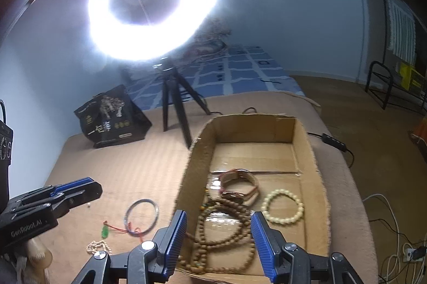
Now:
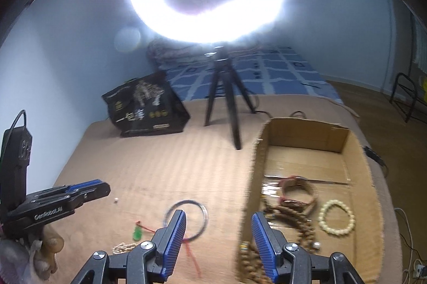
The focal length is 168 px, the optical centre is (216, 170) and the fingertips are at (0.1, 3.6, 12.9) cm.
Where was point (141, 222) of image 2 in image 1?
[108, 221]
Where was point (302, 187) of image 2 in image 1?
[246, 180]
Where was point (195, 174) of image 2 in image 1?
[151, 176]
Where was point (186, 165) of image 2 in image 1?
[144, 168]
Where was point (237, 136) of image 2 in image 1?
[189, 138]
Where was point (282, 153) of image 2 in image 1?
[228, 149]
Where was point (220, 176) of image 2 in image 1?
[171, 176]
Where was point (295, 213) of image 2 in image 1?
[232, 203]
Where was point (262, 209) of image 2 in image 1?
[204, 202]
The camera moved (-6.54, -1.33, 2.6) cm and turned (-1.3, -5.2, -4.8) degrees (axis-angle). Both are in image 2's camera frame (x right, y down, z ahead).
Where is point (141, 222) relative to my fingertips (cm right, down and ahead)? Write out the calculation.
In image 1: (108, 221)
Lens distortion: too large to triangulate
Estimated depth ~ 26.5 cm
Right of the camera ~ -13.3 cm
Down from the camera ~ 9.2 cm
Offset = (right, down, depth) - fingertips = (-13.3, 9.2, 26.5) - (0.1, 3.6, 12.9) = (-13.4, 5.6, 13.6) cm
Between the fingers? no
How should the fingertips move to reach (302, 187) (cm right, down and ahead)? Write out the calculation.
In image 1: (246, 180)
Lens distortion: too large to triangulate
Estimated depth ~ 24.1 cm
Right of the camera ~ 13.6 cm
Down from the camera ~ 2.8 cm
Offset = (right, down, depth) - fingertips = (13.6, 2.8, 24.1) - (0.1, 3.6, 12.9) = (13.5, -0.8, 11.2) cm
Between the fingers? no
